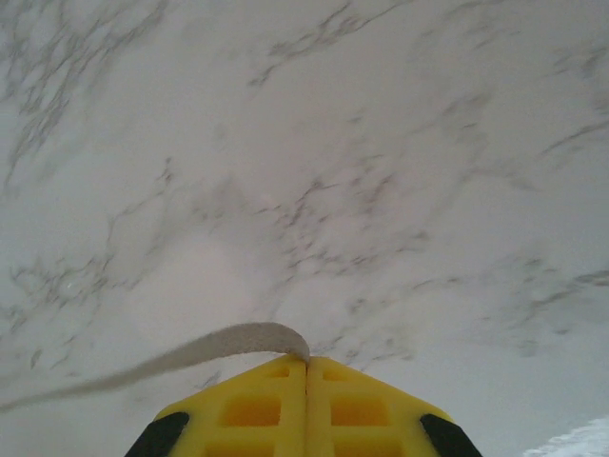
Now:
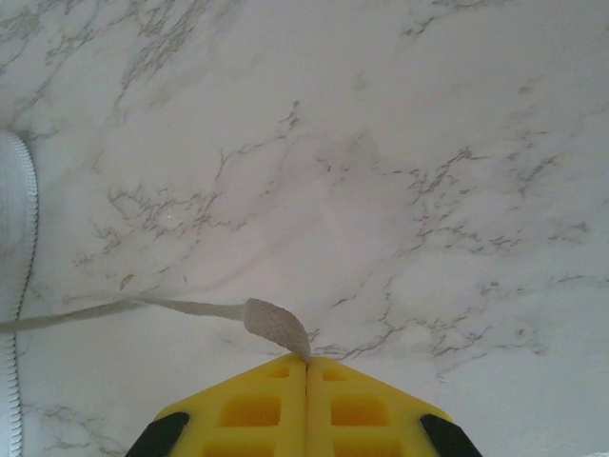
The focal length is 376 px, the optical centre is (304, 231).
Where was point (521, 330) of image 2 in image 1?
[390, 340]
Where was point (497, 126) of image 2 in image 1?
[339, 155]
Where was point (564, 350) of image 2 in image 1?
[428, 351]
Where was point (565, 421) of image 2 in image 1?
hidden
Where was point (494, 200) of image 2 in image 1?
[347, 223]
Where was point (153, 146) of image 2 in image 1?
[46, 219]
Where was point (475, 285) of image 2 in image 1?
[345, 304]
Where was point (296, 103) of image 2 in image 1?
[168, 159]
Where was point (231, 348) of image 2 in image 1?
[143, 406]
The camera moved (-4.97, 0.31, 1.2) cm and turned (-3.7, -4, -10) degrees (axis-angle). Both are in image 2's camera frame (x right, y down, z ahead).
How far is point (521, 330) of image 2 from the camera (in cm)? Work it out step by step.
In image 1: (390, 340)
Lens distortion: small
Without the rotation = (390, 340) rotated by (3.7, 4, 10) degrees = (398, 331)
Shift in x = 398 - 521 = -123 px
Pixels from centre = 398 - 304 = 94 px
Depth = (focal length · move right - pixels from centre · move ahead) / shift = (376 · (-4.97) - 94 · 1.2) / (-123) = (-1868.72 - 112.8) / (-123) = -1981.52 / (-123) = 16.1 cm
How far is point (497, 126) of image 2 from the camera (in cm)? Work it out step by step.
In image 1: (339, 155)
Lens distortion: small
Without the rotation = (339, 155) rotated by (3.7, 4, 10) degrees = (381, 138)
Shift in x = 381 - 497 = -116 px
Pixels from centre = 381 - 304 = 77 px
Depth = (focal length · move right - pixels from centre · move ahead) / shift = (376 · (-4.97) - 77 · 1.2) / (-116) = (-1868.72 - 92.4) / (-116) = -1961.12 / (-116) = 16.9 cm
